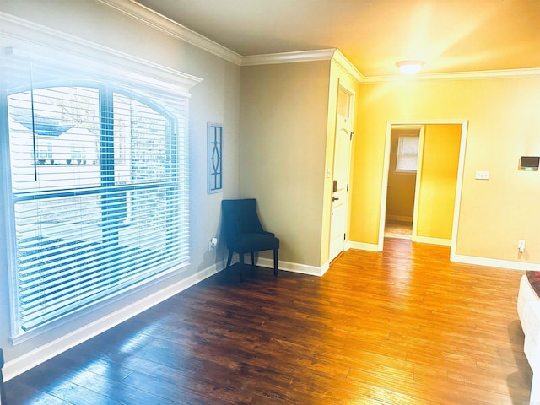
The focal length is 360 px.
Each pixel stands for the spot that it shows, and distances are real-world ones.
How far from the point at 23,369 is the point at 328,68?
153 inches

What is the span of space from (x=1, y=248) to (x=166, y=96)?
1850 mm

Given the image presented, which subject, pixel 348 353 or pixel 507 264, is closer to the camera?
pixel 348 353

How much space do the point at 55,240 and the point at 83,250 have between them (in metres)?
0.25

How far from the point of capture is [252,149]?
4598mm

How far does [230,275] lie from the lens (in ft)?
14.1

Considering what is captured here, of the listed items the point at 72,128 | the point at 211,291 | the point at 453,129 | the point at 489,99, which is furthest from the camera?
the point at 453,129

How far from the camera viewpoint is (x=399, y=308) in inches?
139

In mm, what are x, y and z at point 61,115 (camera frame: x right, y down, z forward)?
(-1426, -596, 2443)

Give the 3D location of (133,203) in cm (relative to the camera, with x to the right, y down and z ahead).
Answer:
(-120, 1, 314)

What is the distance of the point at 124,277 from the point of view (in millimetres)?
3092

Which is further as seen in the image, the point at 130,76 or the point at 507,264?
the point at 507,264

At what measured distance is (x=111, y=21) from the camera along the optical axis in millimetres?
2756

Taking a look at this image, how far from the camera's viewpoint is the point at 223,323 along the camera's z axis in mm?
3094

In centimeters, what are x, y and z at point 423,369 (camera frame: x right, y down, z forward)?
(107, 117, 250)

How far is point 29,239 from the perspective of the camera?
2322mm

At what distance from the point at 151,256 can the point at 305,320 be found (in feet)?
5.09

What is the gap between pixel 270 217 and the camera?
462cm

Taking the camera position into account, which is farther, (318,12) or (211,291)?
(211,291)

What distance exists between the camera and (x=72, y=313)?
2.64 metres

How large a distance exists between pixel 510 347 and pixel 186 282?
9.88 ft

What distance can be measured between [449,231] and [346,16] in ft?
14.7

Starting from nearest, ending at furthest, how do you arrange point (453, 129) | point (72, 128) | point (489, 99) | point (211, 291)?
1. point (72, 128)
2. point (211, 291)
3. point (489, 99)
4. point (453, 129)
